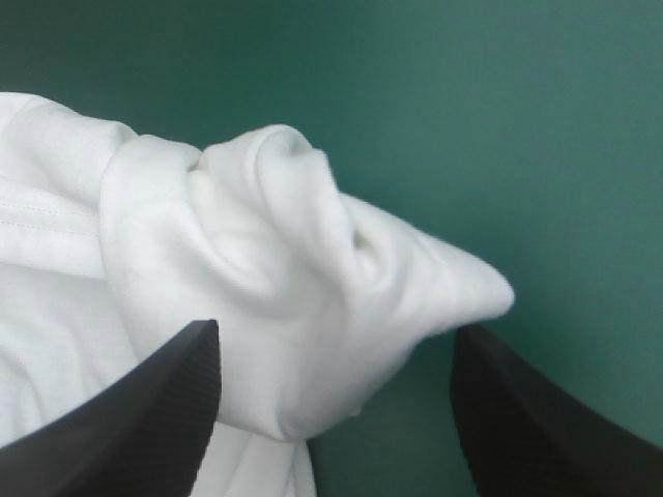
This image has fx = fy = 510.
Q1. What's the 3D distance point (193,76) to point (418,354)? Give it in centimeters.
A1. Going straight from point (193,76) to point (418,354) covers 13.9 cm.

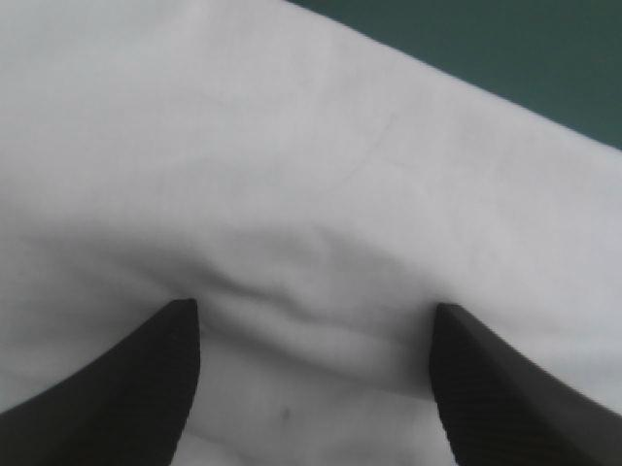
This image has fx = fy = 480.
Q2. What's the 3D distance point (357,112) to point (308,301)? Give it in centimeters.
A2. Going straight from point (357,112) to point (308,301) covers 5.3 cm.

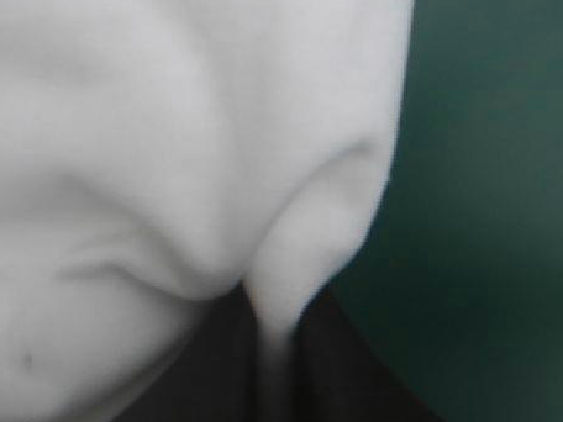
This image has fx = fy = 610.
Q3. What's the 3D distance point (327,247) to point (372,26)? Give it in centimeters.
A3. Going straight from point (327,247) to point (372,26) covers 3.8 cm.

